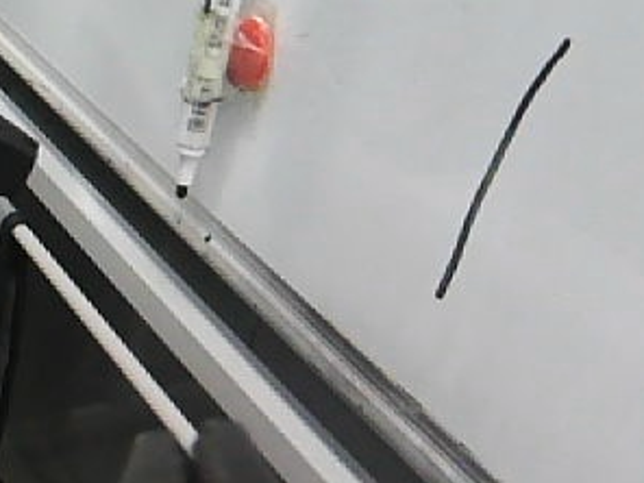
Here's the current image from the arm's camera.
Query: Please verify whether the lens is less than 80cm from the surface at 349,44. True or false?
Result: True.
